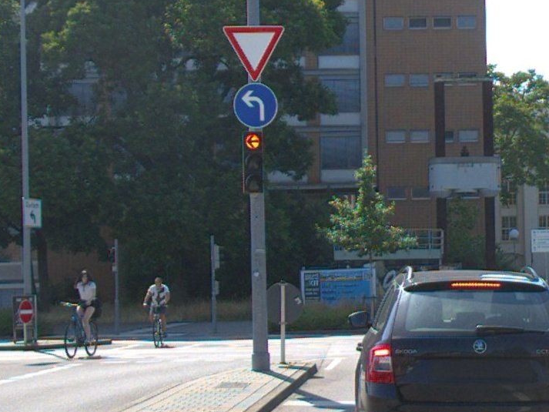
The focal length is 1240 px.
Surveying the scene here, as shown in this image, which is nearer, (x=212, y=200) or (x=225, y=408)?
(x=225, y=408)

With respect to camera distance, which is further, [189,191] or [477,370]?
[189,191]

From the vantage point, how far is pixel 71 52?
55.1 m

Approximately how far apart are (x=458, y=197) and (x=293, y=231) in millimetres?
11209

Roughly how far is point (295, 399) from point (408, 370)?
604cm

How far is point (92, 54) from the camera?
6113 cm

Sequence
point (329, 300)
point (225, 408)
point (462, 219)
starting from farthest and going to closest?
point (462, 219) → point (329, 300) → point (225, 408)

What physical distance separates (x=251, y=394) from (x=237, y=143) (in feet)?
144

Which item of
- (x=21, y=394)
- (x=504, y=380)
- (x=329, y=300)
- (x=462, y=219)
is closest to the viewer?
(x=504, y=380)

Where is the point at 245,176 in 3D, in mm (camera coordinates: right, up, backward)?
(-1267, 1250, -56641)

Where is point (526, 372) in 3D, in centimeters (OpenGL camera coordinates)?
(168, -107, -819)

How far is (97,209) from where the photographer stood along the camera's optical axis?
5644 cm

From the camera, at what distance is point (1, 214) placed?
2243 inches

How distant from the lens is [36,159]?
54.1 metres

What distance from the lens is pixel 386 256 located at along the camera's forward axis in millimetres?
55314

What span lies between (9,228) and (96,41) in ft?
44.3

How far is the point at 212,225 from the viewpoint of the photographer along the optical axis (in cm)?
5692

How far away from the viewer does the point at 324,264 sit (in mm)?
62833

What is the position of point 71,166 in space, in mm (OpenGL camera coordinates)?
(-8464, 1551, -54634)

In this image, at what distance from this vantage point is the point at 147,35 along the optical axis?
186 ft

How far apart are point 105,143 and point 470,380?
49136 millimetres

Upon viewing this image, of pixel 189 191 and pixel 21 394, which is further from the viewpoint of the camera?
pixel 189 191

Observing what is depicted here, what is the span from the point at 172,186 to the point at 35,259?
18.2 m
